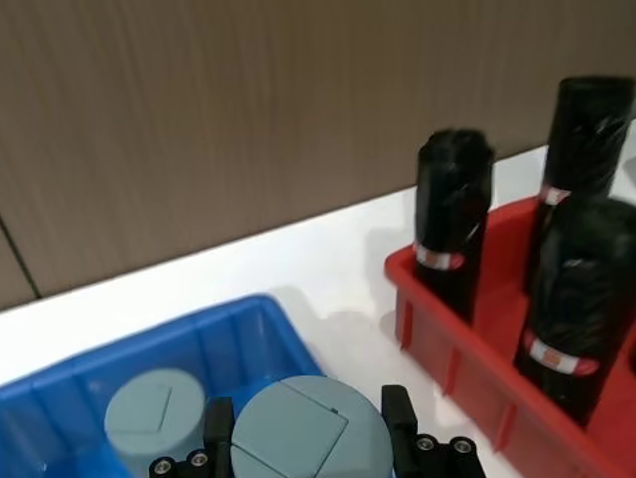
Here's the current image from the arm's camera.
Is the cotton swab jar seen at 305,449 nearer the camera than the point at 335,103, or is it the reverse?
(a) the cotton swab jar seen at 305,449
(b) the point at 335,103
a
Is the point at 560,338 nearer the camera than the point at 339,189, or is it the reverse?
(a) the point at 339,189
(b) the point at 560,338
b
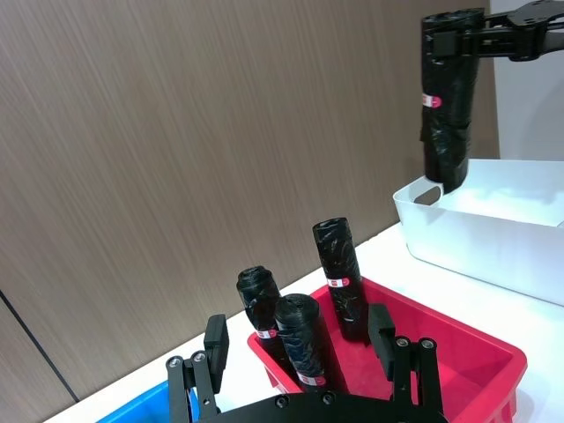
Is the black tube seen at 300,338 nearer the camera than the point at 41,73, or is it the reverse?
(a) the point at 41,73
(b) the black tube seen at 300,338
b
Is the point at 214,93 nearer the camera than the point at 540,263, or is it the reverse?
(a) the point at 214,93
(b) the point at 540,263
b
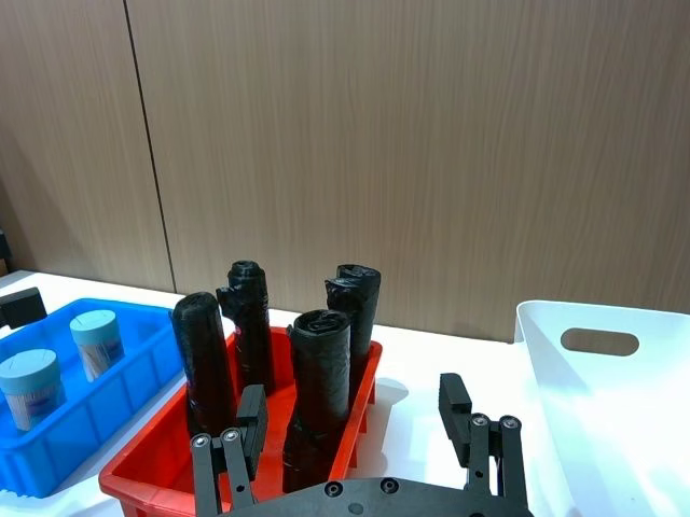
Is the point at 110,81 nearer the camera than the cotton swabs seen at 98,339, or is it the reverse?
(a) the point at 110,81
(b) the cotton swabs seen at 98,339
b
Is the point at 410,429 nearer the camera than the point at 202,148, or is it the reverse?
(a) the point at 410,429
(b) the point at 202,148
a
